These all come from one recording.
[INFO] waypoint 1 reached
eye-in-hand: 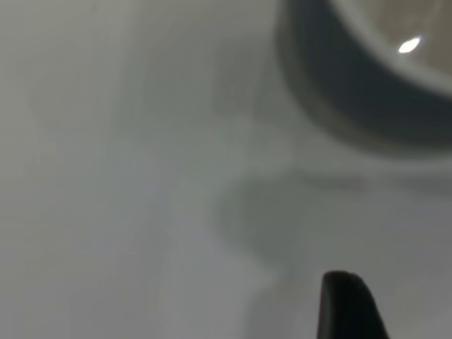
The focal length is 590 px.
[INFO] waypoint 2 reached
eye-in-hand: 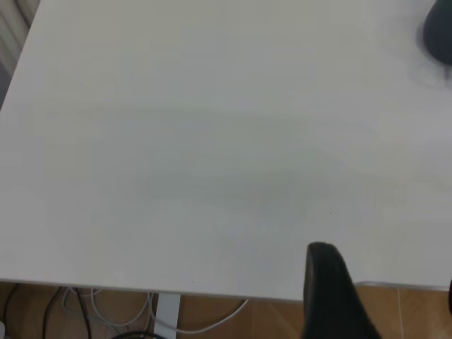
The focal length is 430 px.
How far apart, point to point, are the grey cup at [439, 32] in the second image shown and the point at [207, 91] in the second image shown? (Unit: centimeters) roughly 30.5 cm
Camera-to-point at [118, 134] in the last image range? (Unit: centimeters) I'd say 52.8 cm.
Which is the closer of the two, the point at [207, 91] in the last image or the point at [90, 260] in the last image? The point at [90, 260] in the last image is nearer the lens.
